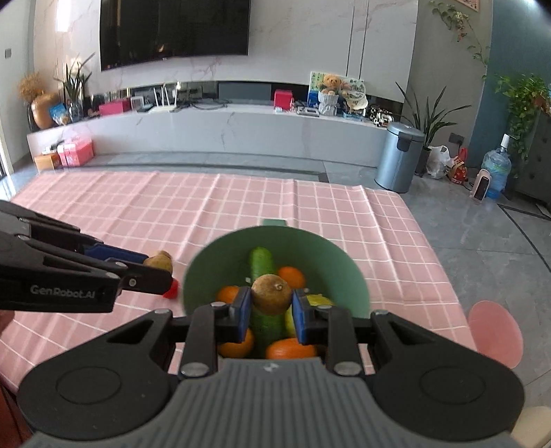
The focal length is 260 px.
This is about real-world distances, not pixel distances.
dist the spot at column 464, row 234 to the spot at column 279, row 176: 1.13 meters
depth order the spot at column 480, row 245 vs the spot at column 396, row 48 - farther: the spot at column 396, row 48
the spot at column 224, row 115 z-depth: 1.56 meters
